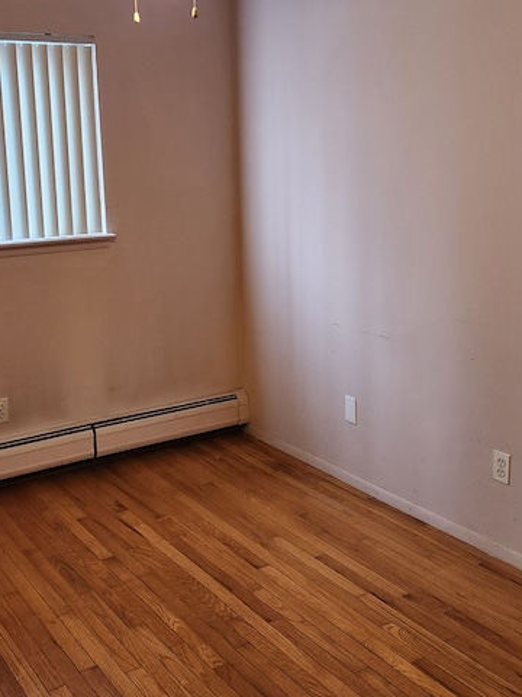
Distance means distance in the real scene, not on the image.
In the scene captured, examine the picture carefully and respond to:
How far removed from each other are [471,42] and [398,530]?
192cm

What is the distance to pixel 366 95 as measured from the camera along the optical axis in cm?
333

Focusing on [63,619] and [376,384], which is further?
[376,384]

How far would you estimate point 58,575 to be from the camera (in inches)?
117

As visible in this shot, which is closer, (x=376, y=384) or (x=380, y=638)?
(x=380, y=638)

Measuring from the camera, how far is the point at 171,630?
8.65 feet

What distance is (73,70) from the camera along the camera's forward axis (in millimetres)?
3615

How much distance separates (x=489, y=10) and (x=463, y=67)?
0.69 feet

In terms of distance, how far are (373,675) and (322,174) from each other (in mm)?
2123

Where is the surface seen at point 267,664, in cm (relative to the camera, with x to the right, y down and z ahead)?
(1, 96, 248)

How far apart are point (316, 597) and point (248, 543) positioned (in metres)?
0.45

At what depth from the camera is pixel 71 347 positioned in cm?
384

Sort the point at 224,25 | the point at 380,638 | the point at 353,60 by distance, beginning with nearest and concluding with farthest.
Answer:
the point at 380,638, the point at 353,60, the point at 224,25

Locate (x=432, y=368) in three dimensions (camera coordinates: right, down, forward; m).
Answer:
(0.69, 0.07, 3.29)

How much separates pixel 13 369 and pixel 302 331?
1.42 metres

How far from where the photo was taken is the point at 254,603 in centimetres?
281

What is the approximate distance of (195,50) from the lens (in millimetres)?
3906

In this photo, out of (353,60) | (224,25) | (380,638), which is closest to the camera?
(380,638)

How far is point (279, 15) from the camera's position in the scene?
369 centimetres

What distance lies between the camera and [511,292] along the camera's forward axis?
2932 mm

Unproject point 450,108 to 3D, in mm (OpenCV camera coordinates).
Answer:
(713, -912, 3007)

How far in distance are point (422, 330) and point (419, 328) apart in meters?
0.02

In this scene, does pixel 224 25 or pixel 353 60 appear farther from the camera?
pixel 224 25
